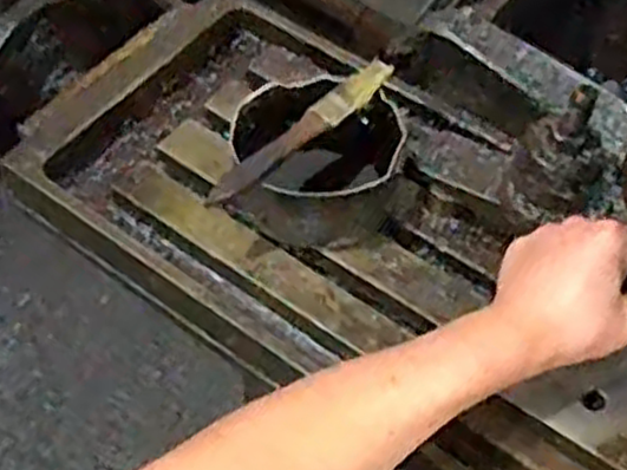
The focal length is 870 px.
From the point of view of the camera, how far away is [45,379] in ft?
4.70

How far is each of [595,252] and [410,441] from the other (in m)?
0.15

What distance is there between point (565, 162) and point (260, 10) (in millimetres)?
329

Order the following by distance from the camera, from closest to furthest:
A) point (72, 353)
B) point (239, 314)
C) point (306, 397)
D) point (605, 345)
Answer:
1. point (306, 397)
2. point (605, 345)
3. point (239, 314)
4. point (72, 353)

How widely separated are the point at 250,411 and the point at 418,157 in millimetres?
251

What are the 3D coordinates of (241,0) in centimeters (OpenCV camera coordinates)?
(-5.8, -19.0, 70.7)

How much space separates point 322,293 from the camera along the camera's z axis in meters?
0.55

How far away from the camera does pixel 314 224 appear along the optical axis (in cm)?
55.6

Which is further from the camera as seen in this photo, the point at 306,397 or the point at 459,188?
the point at 459,188

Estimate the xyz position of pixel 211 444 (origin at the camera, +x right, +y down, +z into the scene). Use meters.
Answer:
(-0.041, 0.085, 0.354)

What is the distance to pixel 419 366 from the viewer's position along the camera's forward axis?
41.2 cm

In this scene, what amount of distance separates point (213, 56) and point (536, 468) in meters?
0.40

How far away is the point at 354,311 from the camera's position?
0.55 m

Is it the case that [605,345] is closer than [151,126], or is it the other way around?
[605,345]

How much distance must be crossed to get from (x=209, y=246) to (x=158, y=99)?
154 millimetres

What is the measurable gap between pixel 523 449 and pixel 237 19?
1.309 feet

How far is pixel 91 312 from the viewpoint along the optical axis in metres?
1.47

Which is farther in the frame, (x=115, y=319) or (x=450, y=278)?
(x=115, y=319)

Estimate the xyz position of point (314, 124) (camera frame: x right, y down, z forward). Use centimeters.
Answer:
(0.1, -6.9, 54.7)

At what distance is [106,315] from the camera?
1.47m

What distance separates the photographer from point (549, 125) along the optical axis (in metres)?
0.50

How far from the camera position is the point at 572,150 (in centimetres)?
49.6

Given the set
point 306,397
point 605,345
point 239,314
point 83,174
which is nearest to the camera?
point 306,397
